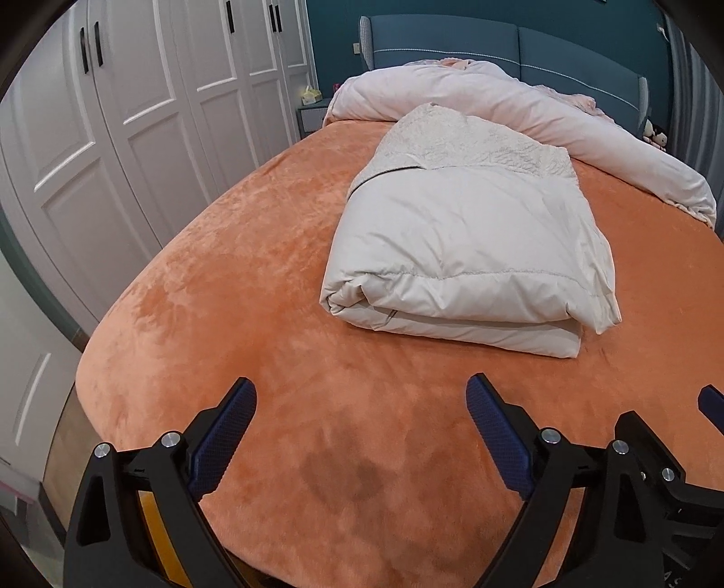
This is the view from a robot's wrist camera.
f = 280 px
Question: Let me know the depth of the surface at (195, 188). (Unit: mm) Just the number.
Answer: 969

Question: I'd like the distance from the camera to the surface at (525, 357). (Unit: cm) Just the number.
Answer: 21.9

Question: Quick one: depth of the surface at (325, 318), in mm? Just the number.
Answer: 265

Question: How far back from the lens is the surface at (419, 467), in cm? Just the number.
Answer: 17.1

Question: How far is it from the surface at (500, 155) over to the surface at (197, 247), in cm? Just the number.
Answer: 42.7

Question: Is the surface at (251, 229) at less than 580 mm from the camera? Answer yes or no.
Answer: Yes

